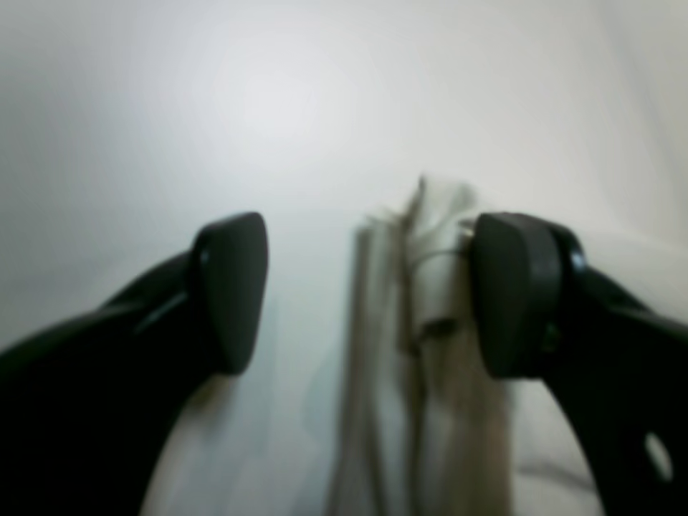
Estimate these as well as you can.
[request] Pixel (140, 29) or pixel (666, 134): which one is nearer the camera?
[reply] pixel (140, 29)
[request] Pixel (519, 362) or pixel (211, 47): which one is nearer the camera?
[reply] pixel (519, 362)
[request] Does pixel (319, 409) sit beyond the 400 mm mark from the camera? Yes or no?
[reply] no
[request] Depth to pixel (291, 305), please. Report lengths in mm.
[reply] 153 mm
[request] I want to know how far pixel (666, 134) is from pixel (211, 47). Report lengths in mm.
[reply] 265 mm
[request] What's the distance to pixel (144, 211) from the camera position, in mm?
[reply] 142 mm
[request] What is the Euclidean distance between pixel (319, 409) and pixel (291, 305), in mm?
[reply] 42 mm
